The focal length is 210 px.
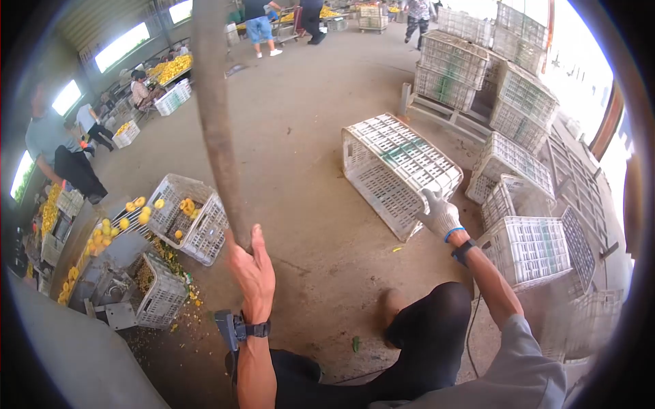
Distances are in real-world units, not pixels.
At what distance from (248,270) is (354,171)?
0.963 metres

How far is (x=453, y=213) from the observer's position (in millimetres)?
466

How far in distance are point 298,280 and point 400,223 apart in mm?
560

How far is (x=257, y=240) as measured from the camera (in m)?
0.308

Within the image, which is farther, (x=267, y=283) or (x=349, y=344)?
(x=349, y=344)

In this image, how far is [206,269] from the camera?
3.327 ft

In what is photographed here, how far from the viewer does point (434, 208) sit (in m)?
0.496

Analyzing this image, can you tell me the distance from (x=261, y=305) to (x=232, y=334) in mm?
73

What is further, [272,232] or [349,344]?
[272,232]

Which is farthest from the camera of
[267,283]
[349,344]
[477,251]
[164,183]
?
[164,183]

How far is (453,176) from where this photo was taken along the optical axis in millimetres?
710

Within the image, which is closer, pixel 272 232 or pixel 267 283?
pixel 267 283

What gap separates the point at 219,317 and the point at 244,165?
1.256 metres

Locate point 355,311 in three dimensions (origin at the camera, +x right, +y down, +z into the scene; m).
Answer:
(0.147, 0.440, 0.789)

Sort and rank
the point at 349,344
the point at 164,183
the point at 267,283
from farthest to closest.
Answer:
1. the point at 164,183
2. the point at 349,344
3. the point at 267,283

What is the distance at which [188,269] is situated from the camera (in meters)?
1.006

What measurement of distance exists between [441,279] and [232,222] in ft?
2.975

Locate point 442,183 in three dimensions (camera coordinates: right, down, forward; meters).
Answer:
(0.462, -0.085, 0.696)

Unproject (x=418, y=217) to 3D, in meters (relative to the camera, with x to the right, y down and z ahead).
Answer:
(0.279, 0.032, 0.551)

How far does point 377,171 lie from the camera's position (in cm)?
116.4

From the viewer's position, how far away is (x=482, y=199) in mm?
1010

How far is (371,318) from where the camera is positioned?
767 millimetres

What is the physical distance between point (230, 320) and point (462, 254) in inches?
19.63
